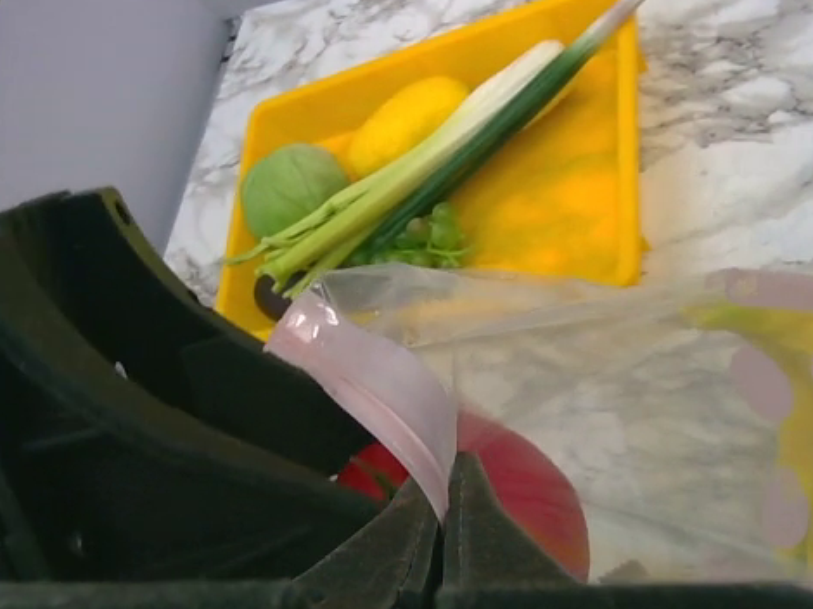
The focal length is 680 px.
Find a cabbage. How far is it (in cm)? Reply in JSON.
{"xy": [296, 177], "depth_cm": 55.6}
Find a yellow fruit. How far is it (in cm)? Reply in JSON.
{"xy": [416, 111], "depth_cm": 55.0}
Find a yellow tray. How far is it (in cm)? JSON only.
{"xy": [554, 198], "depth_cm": 52.5}
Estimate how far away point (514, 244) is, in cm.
52.9
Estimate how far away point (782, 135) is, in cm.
45.3
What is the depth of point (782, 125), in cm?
45.5
